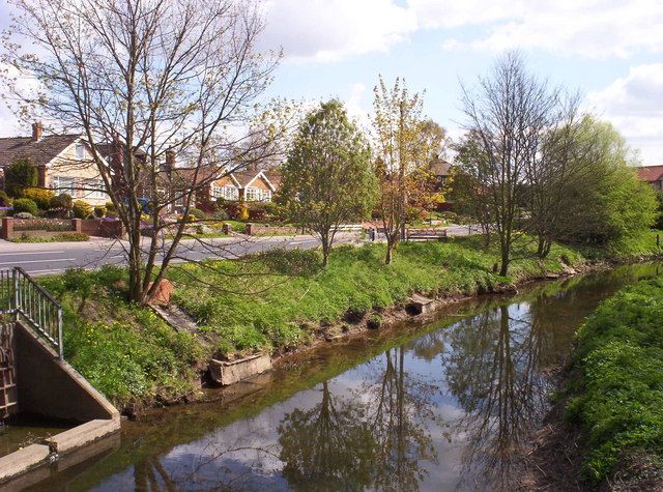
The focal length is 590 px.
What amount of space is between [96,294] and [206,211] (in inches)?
126

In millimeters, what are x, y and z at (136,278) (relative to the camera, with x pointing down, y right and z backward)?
(748, -4549, -13719)

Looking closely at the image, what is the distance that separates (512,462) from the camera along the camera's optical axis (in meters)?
9.54

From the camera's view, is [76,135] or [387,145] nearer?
[76,135]

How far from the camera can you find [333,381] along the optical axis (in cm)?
1413

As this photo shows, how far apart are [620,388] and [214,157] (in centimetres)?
923

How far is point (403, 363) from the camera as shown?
634 inches

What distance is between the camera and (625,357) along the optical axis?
10648mm

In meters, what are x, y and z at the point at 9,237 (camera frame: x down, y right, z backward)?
(-0.39, -15.26, -27.94)

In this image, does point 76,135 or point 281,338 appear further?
point 281,338

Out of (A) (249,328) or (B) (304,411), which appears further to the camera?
(A) (249,328)

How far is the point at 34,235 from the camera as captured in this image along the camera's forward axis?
94.4 ft

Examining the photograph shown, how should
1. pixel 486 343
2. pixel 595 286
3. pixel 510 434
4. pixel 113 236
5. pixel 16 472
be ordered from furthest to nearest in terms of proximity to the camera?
pixel 595 286 > pixel 486 343 > pixel 113 236 > pixel 510 434 > pixel 16 472

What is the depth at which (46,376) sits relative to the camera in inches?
421

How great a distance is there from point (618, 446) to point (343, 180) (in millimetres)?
15511

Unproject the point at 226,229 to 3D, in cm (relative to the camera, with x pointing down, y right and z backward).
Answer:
(-35, -224, -1255)

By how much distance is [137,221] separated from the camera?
13312 millimetres

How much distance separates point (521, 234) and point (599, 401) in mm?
22413

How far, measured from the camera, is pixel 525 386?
1368 cm

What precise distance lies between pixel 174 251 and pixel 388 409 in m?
6.38

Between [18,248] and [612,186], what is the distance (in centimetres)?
3516

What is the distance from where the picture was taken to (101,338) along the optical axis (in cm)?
1181

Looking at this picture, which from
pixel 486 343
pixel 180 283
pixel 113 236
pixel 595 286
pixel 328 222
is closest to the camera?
pixel 113 236
